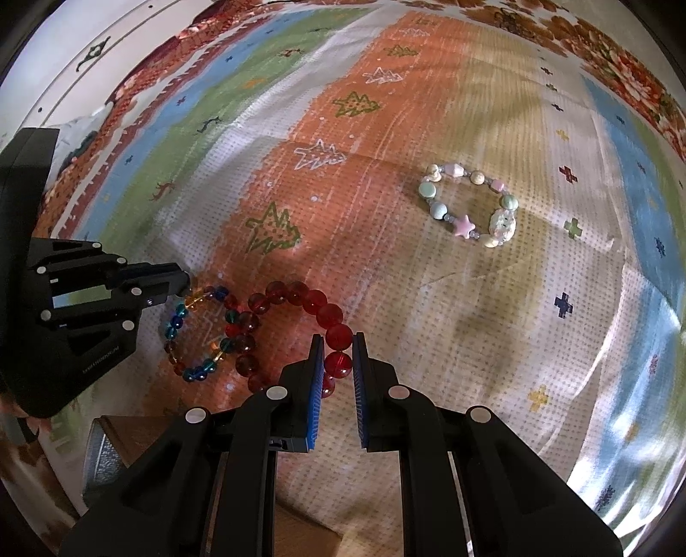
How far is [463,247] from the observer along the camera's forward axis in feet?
0.464

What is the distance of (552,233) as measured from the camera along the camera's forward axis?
130mm

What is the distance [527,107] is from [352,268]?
240 mm

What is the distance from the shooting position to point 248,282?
15.7 cm

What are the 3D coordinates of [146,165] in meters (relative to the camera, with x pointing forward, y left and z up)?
(0.220, 0.225, 0.133)

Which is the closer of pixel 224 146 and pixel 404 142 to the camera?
pixel 404 142

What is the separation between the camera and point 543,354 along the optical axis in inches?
4.47

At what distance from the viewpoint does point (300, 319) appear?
0.145 metres

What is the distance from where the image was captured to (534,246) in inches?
5.17

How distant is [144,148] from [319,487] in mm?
392

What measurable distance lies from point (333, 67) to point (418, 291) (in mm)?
257

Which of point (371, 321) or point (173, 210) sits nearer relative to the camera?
point (371, 321)

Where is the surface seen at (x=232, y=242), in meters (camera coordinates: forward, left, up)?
(0.167, 0.074, 0.026)

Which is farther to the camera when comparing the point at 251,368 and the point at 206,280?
the point at 206,280

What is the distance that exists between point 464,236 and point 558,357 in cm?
9.5

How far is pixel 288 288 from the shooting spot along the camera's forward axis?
0.146 meters

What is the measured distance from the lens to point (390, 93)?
0.629ft

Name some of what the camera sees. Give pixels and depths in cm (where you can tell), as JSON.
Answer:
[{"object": "red bead bracelet", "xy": [300, 330]}, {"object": "cloth", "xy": [386, 257], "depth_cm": 14.8}, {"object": "multicoloured bead bracelet", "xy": [202, 334]}]
